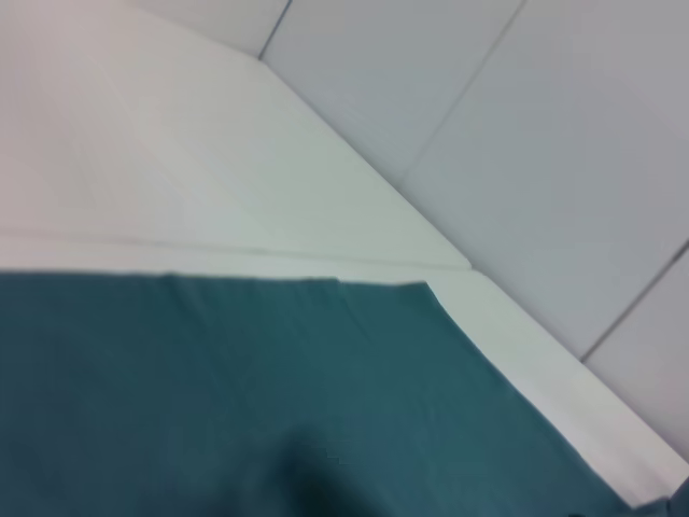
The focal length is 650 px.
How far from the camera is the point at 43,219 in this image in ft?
1.422

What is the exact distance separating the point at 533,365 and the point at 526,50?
466mm

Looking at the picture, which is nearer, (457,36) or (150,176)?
(150,176)

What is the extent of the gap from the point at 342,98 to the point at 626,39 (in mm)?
455

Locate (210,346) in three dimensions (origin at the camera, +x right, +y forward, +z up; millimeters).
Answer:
(-81, 420, -53)

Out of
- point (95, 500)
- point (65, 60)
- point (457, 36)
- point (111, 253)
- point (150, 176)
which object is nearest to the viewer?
point (95, 500)

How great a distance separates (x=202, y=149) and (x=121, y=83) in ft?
0.383

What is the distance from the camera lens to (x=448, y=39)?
1.023m

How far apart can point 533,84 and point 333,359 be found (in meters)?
0.621

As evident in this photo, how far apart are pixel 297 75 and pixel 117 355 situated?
0.917 metres

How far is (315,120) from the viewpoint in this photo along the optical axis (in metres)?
1.124

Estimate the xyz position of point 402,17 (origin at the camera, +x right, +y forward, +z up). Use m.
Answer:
(0.105, 1.071, 0.398)

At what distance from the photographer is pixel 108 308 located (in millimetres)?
393

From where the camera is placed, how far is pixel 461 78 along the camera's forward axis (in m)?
1.008

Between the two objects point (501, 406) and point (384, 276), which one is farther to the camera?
point (384, 276)

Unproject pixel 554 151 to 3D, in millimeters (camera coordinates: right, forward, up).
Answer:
(304, 921, 156)

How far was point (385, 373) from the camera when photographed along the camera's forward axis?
529mm

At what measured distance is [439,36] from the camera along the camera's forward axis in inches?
40.62

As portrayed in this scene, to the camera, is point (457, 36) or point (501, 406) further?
point (457, 36)

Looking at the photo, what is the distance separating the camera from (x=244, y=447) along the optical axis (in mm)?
363

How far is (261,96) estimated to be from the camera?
1.031 meters

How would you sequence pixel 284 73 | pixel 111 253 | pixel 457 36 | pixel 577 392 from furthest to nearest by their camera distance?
pixel 284 73 > pixel 457 36 > pixel 577 392 > pixel 111 253

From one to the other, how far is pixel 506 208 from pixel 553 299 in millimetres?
149
